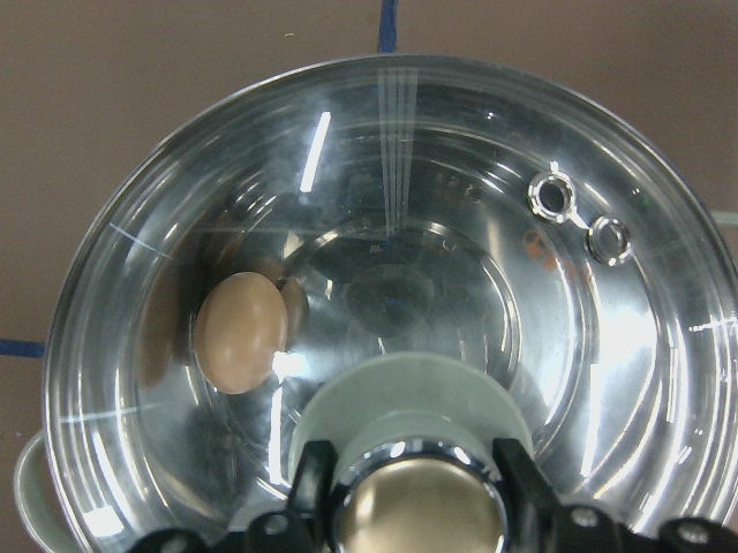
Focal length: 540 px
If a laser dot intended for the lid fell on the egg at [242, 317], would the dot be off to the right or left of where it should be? Left.
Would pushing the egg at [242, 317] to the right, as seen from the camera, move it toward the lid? Yes.
